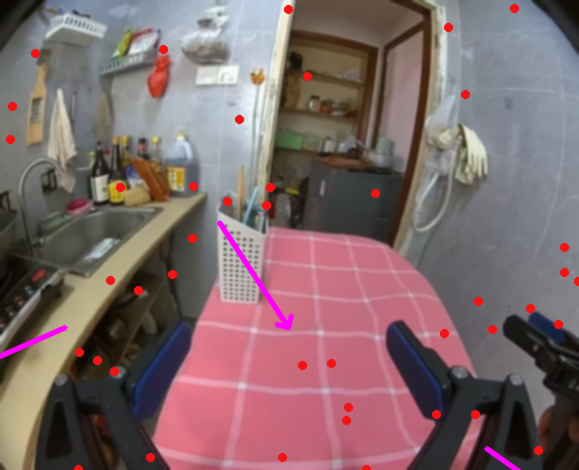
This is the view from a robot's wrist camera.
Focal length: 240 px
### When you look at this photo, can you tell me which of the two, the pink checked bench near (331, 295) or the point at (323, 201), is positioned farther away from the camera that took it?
The point at (323, 201)

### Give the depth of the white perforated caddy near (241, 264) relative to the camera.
36.1 cm

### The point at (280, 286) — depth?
45.8 cm

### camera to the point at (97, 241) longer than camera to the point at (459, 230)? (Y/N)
N

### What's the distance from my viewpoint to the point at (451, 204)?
88.0 cm

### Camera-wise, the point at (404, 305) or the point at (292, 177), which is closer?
The point at (404, 305)

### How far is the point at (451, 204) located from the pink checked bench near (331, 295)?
81.9 cm

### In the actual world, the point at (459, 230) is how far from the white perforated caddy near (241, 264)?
91.7 cm

